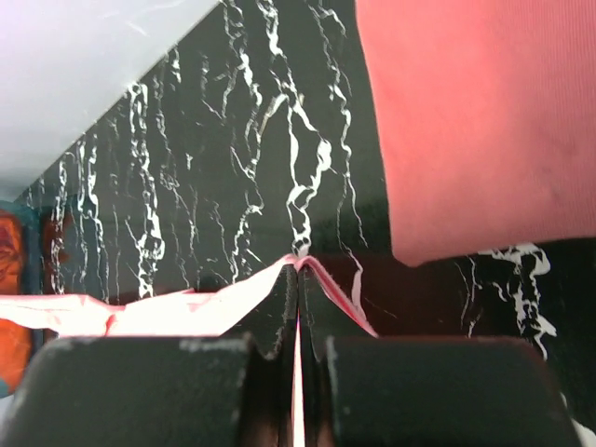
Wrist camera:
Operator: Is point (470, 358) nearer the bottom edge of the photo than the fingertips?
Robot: Yes.
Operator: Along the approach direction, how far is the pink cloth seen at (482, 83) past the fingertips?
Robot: 3 centimetres along the approach axis.
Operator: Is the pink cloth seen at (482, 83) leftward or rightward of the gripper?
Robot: Easy: right.
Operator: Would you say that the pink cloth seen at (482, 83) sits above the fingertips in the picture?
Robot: Yes.
